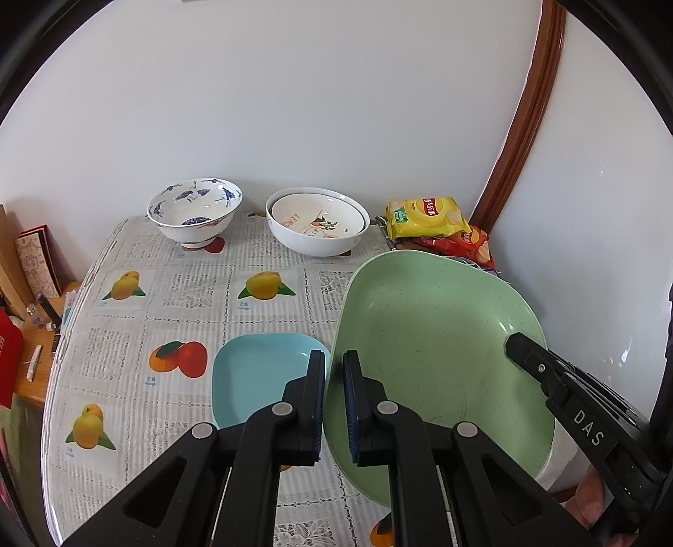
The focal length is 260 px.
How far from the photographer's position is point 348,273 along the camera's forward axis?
448mm

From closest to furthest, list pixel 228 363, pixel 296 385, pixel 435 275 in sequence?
1. pixel 296 385
2. pixel 435 275
3. pixel 228 363

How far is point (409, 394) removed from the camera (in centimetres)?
13.2

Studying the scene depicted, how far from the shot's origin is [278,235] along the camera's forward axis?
1.396 ft

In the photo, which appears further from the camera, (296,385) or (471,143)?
(471,143)

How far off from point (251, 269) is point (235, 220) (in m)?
0.16

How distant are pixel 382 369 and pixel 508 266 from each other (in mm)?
704

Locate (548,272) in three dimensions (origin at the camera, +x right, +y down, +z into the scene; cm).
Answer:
(56.2, -5.1, 49.6)

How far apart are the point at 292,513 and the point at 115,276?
44.6 cm

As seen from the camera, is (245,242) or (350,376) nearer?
(350,376)

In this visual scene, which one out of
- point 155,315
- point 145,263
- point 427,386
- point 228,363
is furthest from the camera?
point 145,263

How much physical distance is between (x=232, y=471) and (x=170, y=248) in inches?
18.60

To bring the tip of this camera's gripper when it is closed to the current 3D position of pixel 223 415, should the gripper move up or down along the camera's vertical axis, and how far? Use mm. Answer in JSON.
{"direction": "down", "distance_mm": 98}

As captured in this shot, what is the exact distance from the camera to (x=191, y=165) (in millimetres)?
432

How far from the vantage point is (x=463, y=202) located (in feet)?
2.19

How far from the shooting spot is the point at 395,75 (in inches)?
15.00

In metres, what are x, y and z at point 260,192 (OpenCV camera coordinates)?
(-0.159, -0.219, 0.524)

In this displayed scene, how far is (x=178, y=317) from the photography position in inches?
12.70

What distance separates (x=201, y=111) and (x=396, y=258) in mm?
483

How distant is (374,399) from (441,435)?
0.089 ft

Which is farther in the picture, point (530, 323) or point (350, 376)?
point (530, 323)

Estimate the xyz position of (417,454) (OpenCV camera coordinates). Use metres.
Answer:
(0.022, 0.042, 0.055)

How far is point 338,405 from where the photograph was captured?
11.1 cm

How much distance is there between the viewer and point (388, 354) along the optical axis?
5.57 inches

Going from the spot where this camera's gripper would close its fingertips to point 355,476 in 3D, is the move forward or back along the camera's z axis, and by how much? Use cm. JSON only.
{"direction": "back", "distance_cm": 3.6}

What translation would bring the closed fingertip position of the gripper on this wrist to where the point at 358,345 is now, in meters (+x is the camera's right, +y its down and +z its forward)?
(0.014, -0.006, 0.008)

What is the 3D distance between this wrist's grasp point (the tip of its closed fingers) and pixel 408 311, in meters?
0.06
